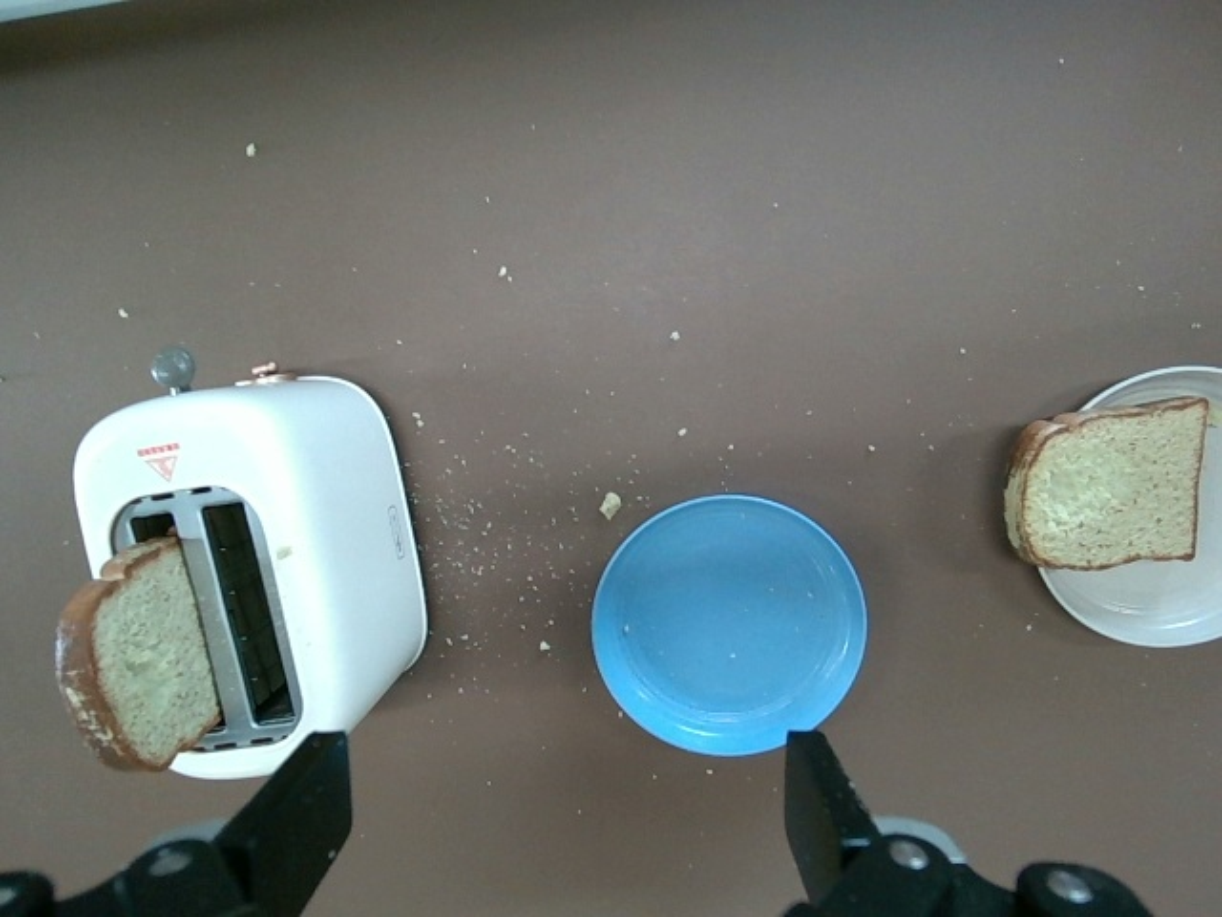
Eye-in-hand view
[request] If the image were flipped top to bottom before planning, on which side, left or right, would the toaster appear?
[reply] Left.
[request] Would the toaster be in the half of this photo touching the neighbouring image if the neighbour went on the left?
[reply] Yes.
